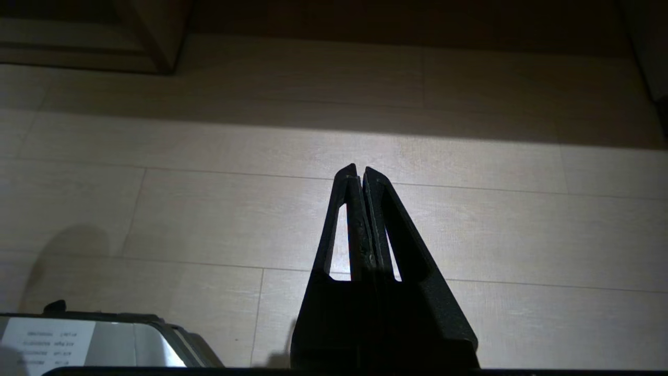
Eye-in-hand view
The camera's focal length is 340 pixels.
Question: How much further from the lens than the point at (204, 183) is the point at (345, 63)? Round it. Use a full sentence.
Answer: Depth-wise, the point at (345, 63) exceeds the point at (204, 183) by 5 inches.

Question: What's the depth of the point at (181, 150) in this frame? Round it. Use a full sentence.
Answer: The point at (181, 150) appears at a camera distance of 30 inches.

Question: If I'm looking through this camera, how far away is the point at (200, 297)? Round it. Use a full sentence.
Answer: The z-distance from the camera to the point at (200, 297) is 25 inches.

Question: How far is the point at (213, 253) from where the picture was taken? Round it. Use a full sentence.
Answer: The z-distance from the camera to the point at (213, 253) is 26 inches.

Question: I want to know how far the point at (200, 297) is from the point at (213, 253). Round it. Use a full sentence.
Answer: The Euclidean distance from the point at (200, 297) to the point at (213, 253) measures 3 inches.

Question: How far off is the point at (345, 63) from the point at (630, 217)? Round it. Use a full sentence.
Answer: The Euclidean distance from the point at (630, 217) to the point at (345, 63) measures 29 inches.

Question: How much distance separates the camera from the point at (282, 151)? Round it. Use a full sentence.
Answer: The distance between the lens and the point at (282, 151) is 30 inches.

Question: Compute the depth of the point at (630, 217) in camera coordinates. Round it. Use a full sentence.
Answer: The depth at the point at (630, 217) is 28 inches.

